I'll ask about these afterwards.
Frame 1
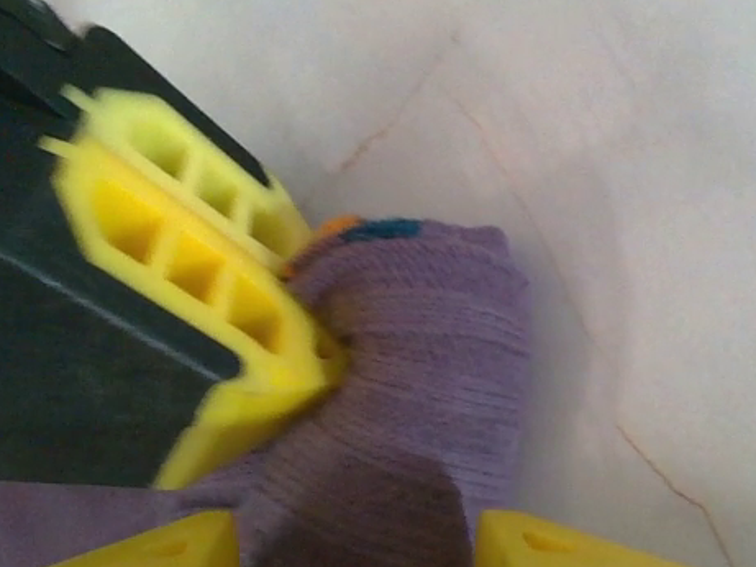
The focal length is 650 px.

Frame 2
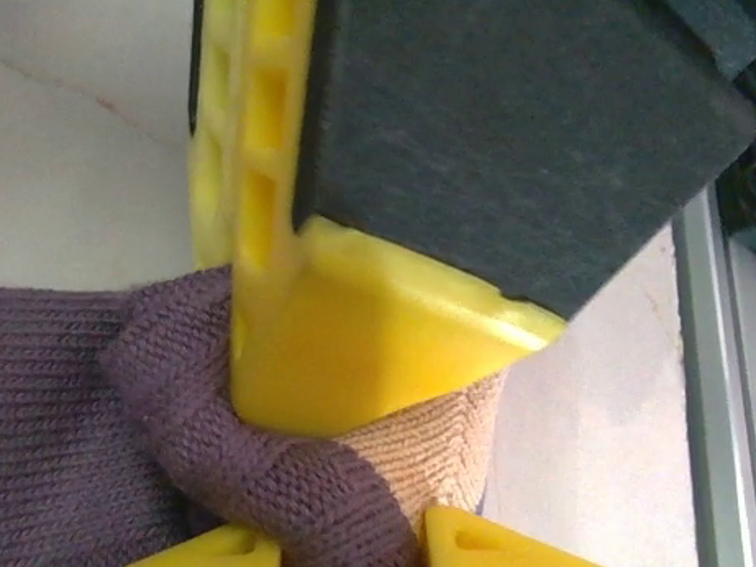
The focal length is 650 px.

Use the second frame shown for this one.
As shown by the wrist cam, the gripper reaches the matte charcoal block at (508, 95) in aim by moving up.
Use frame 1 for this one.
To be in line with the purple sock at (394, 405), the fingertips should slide 6 millimeters to the right.
